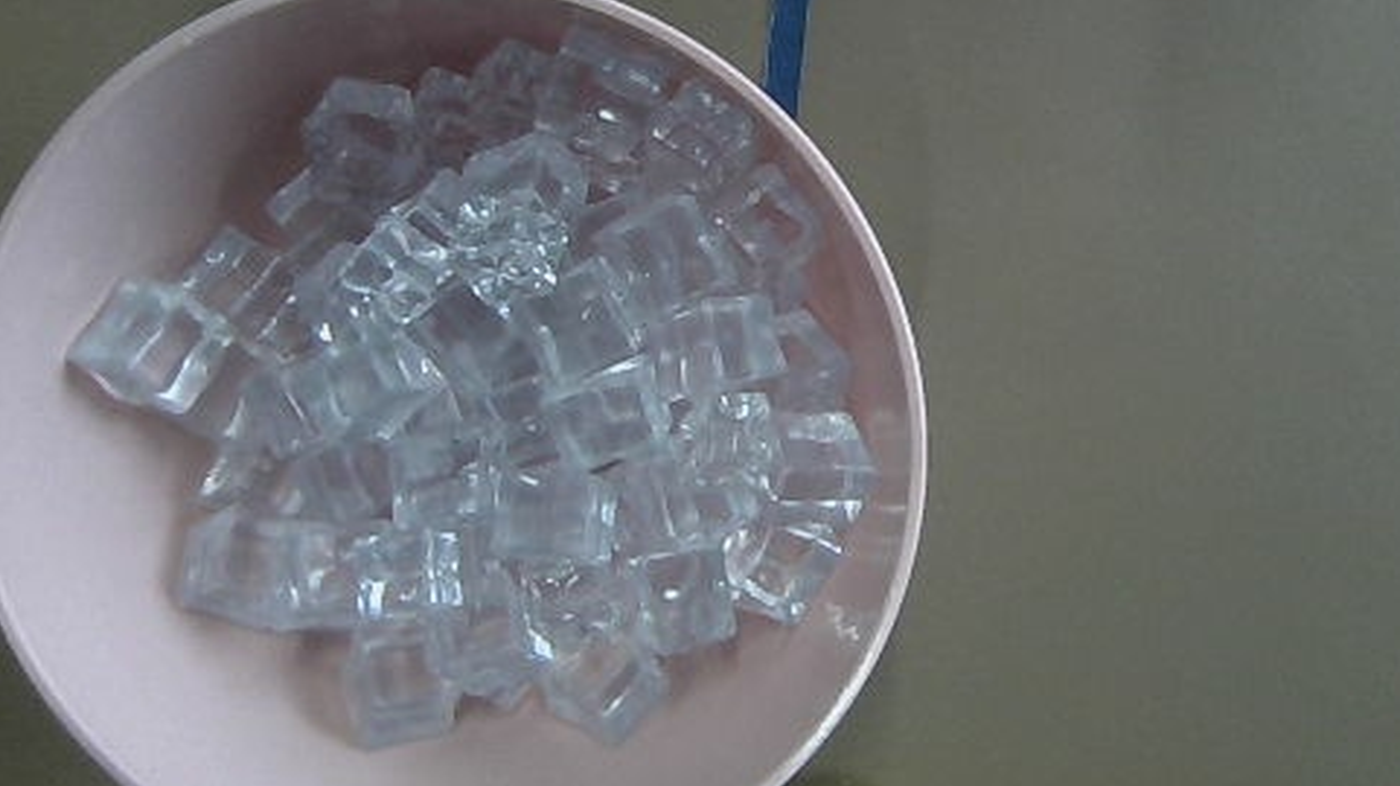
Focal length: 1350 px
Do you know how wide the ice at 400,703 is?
Probably around 2.4 centimeters.

